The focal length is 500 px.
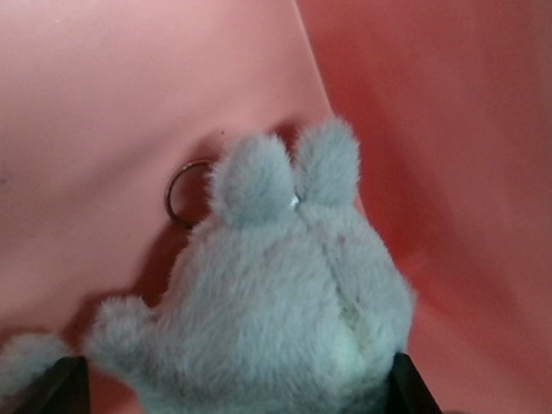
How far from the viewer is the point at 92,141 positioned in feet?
0.471

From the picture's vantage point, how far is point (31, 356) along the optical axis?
0.455 ft

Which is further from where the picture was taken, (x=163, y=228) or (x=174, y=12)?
(x=163, y=228)

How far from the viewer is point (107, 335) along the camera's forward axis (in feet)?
0.455

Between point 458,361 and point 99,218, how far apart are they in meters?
0.143

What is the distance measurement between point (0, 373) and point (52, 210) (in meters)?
0.046

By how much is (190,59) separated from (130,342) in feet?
0.273

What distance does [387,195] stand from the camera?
7.18 inches

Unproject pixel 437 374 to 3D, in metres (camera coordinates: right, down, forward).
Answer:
(0.063, 0.065, 0.197)

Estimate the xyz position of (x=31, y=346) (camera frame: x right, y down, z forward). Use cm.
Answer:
(-6.9, 3.9, 14.0)

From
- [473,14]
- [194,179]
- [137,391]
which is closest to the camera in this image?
[473,14]

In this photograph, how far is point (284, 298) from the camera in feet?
0.418

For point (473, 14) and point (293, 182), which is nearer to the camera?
point (473, 14)

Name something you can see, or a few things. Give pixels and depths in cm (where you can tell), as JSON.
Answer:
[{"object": "toy", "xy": [279, 308], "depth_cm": 12.7}, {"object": "small metal ring", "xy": [186, 194]}]

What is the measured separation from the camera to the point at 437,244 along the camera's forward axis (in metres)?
0.173

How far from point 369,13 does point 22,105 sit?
9.8 centimetres

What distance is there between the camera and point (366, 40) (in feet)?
0.468

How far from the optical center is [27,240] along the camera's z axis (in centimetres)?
14.5
